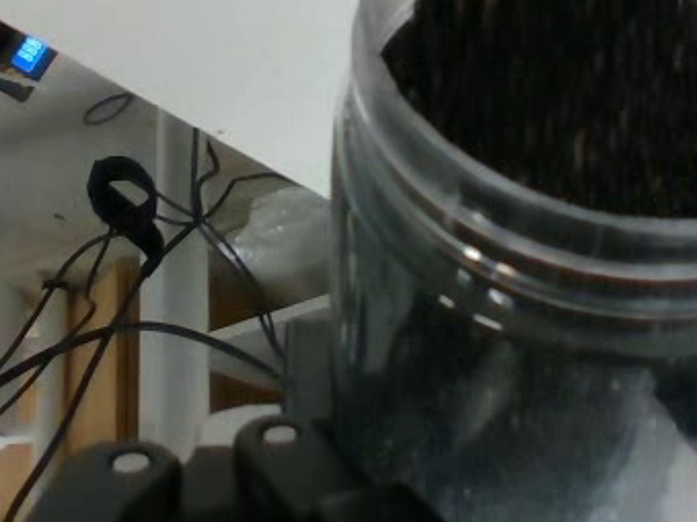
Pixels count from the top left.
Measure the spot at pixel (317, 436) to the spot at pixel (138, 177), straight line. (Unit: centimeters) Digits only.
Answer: 72.5
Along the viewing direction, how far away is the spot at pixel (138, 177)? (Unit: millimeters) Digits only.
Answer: 852
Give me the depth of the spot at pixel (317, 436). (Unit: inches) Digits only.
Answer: 5.7
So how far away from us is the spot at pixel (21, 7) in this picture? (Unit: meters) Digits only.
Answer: 0.415
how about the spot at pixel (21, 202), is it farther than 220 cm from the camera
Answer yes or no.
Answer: No.
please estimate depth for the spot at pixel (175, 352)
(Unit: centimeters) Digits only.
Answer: 88.1
